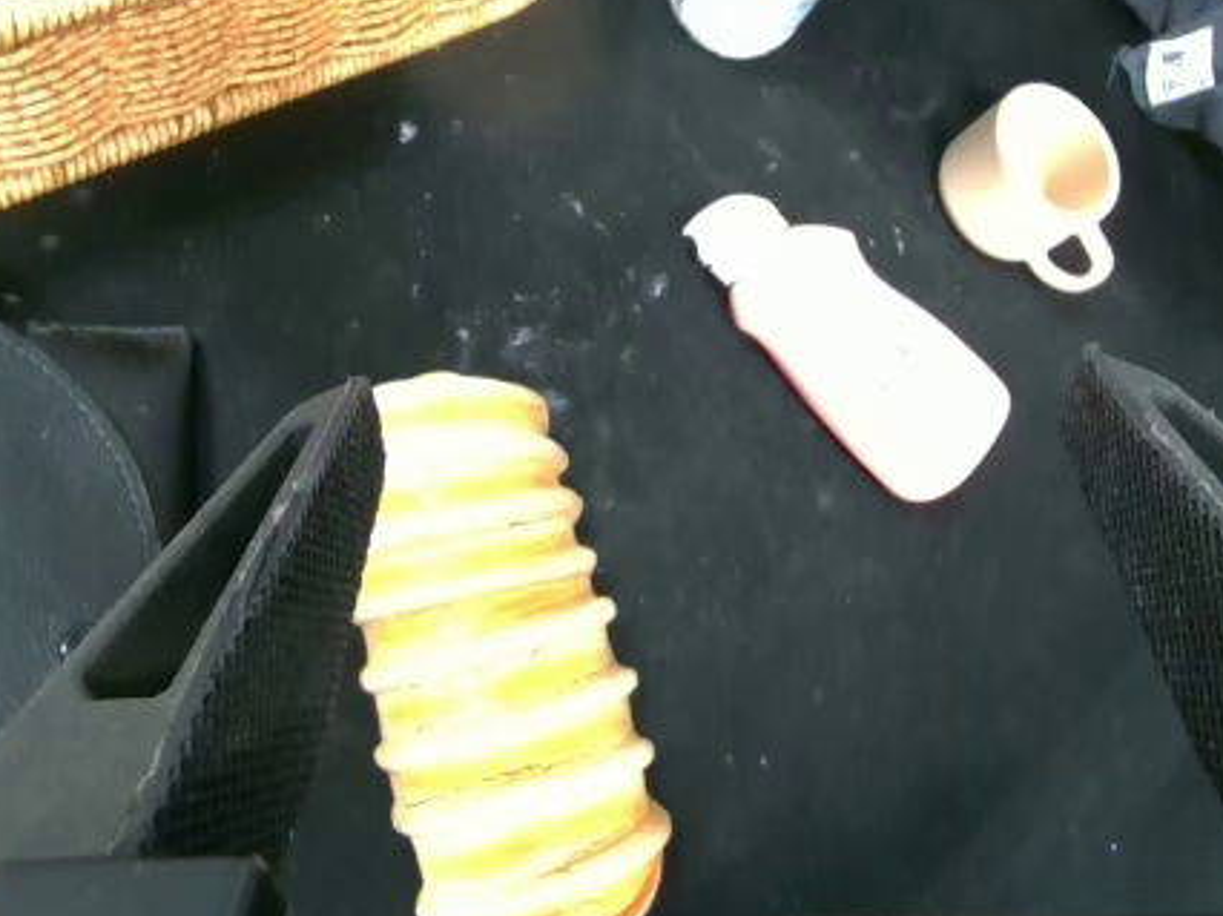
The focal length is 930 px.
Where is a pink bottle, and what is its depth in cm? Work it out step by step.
Location: (911, 400)
Endpoints: (715, 205), (975, 465)
Span in the image = sqrt((975 - 715)^2 + (465 - 205)^2) = 368 px
Real span ≈ 11.6 cm
Distance = focal length * real span / span in the image = 930 * 11.6 / 368 = 29.3 cm
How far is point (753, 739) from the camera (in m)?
0.271
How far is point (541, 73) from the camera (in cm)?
30.7
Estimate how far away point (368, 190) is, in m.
0.275
